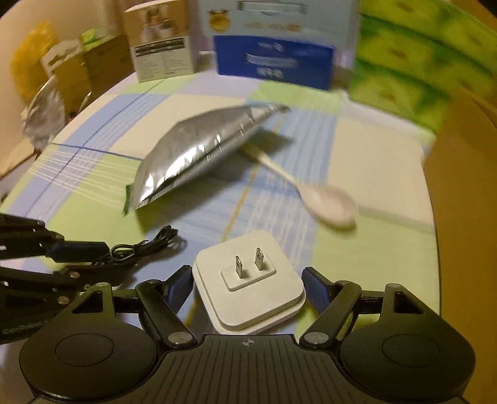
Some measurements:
**Question:** To put the cardboard box seen at column 156, row 27 where the white plug charger is, should it go right or left in the photo?
**Answer:** right

**Question:** Relative to the photo, should the white plug charger be pushed down or up so it arrives at the cardboard box seen at column 156, row 27?
**Answer:** up

**Question:** Seen from the camera, does the white plug charger appear closer or farther than the cardboard box seen at column 156, row 27?
**Answer:** closer

**Question:** Is the white plug charger less than 10 centimetres wide from edge to edge?
**Answer:** Yes.

